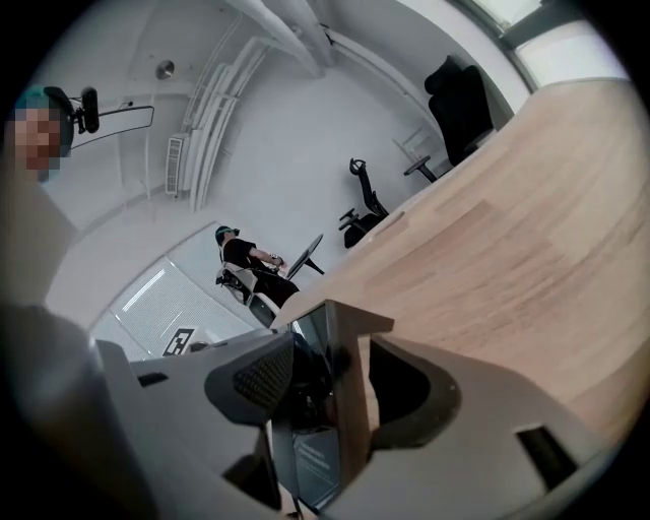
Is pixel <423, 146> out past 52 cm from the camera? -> yes
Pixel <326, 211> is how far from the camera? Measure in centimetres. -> 207
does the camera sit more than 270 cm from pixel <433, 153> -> no
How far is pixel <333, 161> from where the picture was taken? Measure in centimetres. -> 170
